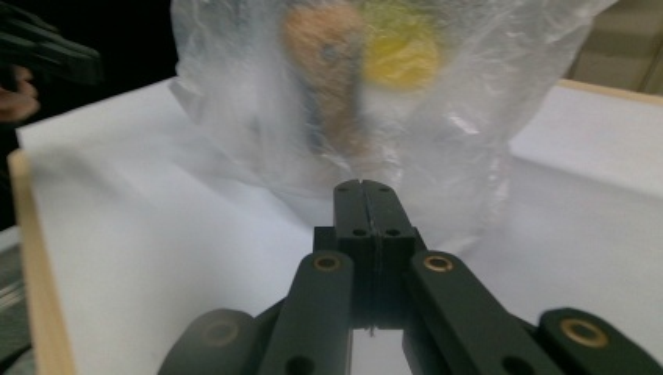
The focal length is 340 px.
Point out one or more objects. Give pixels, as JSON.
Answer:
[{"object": "bag", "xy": [374, 86]}]

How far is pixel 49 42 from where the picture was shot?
298mm

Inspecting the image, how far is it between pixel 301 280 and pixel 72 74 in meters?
0.342

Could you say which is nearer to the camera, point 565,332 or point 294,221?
point 565,332

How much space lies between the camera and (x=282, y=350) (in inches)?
1.94

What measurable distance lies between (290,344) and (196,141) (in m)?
0.380

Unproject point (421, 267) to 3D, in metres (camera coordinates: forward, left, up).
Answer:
(0.069, -0.019, -0.016)

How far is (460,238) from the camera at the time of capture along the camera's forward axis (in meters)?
0.238

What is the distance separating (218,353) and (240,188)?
0.905ft

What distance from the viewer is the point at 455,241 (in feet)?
0.777

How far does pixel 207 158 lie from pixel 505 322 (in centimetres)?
35.0

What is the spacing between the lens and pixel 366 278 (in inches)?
3.15

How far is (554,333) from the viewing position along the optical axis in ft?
0.174

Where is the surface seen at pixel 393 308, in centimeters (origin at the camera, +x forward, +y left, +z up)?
(8.1, -1.5, -2.9)

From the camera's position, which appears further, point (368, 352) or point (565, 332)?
point (368, 352)

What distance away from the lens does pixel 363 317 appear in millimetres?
80

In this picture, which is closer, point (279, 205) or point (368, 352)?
point (368, 352)

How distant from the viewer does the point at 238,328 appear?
2.19 inches
